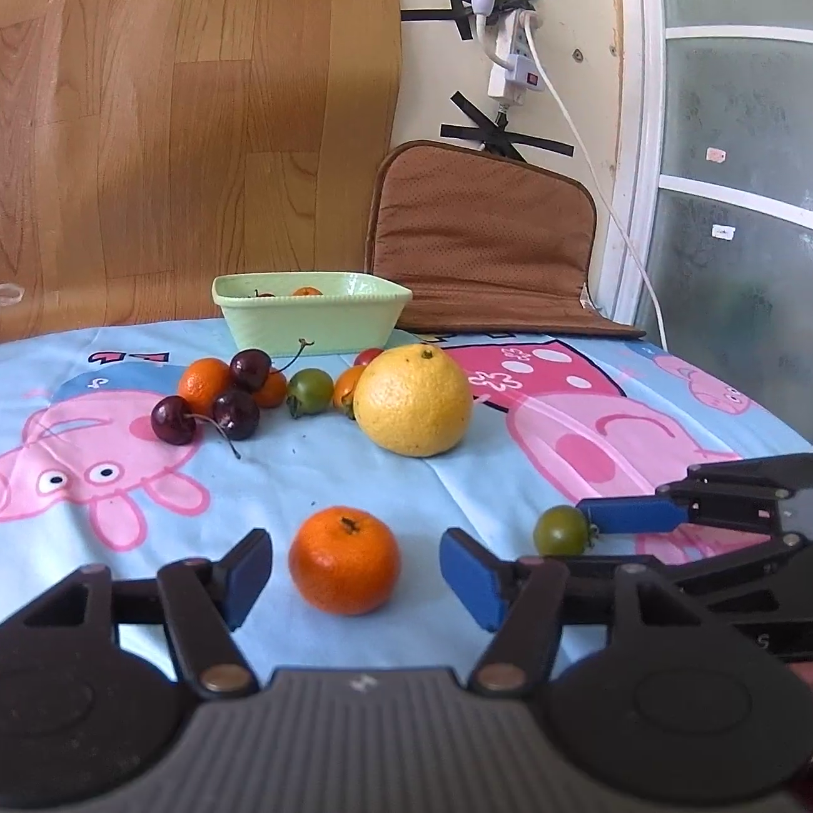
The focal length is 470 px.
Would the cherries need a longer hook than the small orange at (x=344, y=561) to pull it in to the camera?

Yes.

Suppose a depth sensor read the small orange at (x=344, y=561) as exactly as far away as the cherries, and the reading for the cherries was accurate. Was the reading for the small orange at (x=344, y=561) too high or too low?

Too high.

